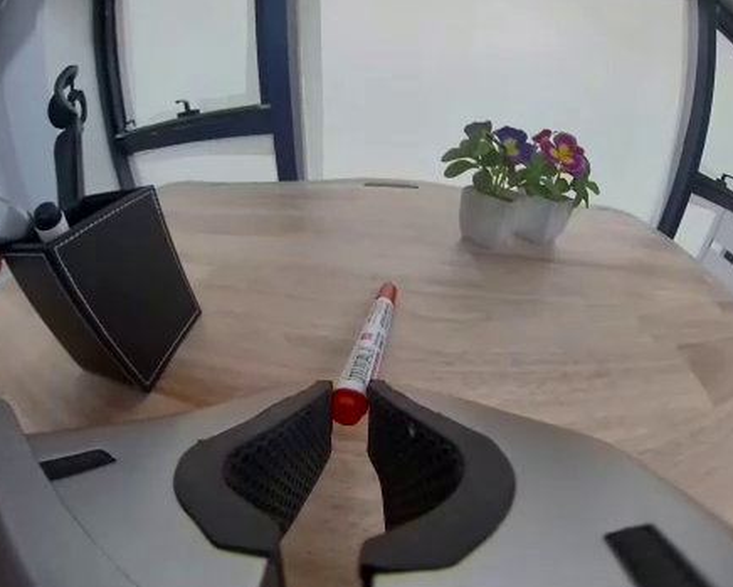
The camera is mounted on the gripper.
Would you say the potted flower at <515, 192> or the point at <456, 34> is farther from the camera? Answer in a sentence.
Of the potted flower at <515, 192> and the point at <456, 34>, the one with the larger depth is the point at <456, 34>.

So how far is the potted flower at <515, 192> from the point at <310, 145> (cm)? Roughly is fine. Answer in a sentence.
The distance separating the potted flower at <515, 192> and the point at <310, 145> is roughly 80 cm.

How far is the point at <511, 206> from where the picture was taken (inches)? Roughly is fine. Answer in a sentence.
The z-distance from the camera to the point at <511, 206> is 10 in.

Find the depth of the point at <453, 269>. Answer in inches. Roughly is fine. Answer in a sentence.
In camera coordinates, the point at <453, 269> has a depth of 11 in.

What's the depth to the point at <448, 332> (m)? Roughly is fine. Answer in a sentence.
The point at <448, 332> is at a depth of 0.20 m.

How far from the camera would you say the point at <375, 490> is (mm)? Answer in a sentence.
In this image, the depth of the point at <375, 490> is roughly 114 mm.

